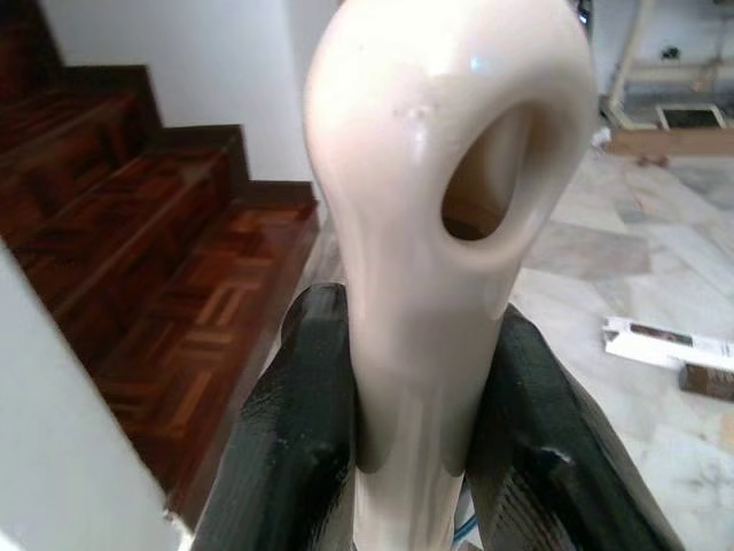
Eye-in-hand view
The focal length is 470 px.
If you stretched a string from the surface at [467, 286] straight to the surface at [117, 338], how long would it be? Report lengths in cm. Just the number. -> 97.6
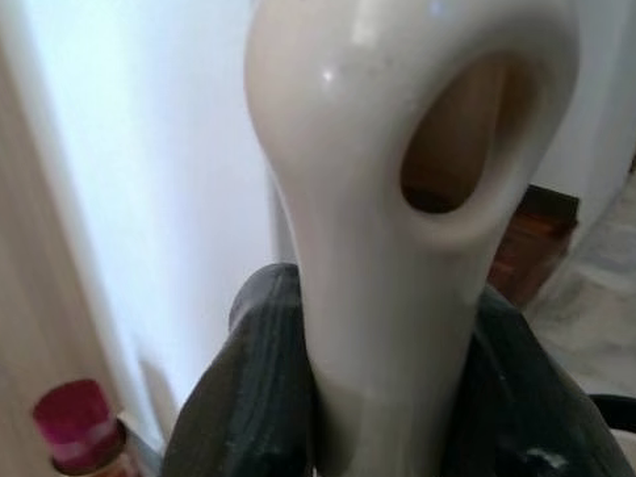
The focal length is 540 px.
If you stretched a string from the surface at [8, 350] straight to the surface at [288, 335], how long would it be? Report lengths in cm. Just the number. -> 87.1
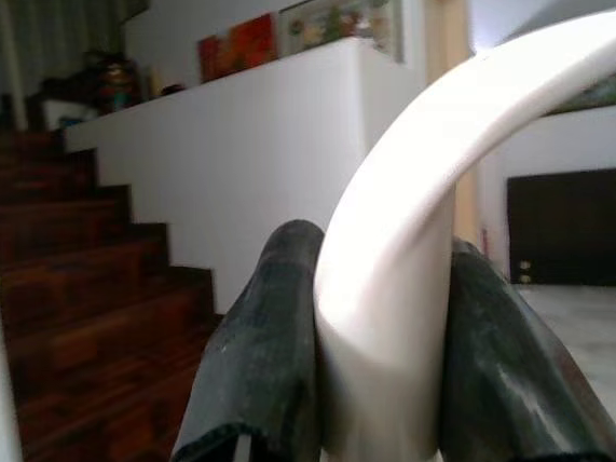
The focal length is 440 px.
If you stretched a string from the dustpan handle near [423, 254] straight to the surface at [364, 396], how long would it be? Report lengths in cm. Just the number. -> 2.3
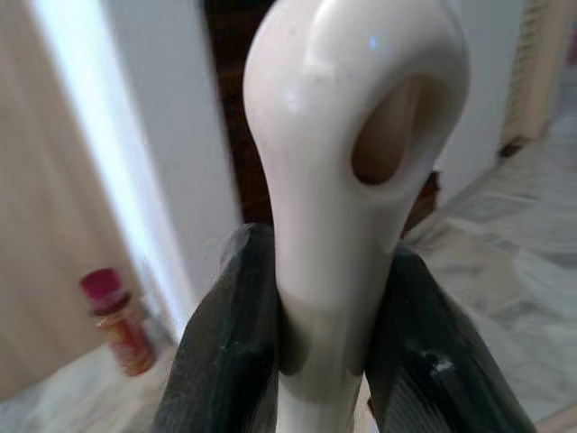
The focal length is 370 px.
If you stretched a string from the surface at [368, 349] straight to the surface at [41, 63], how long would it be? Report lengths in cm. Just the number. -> 100.4
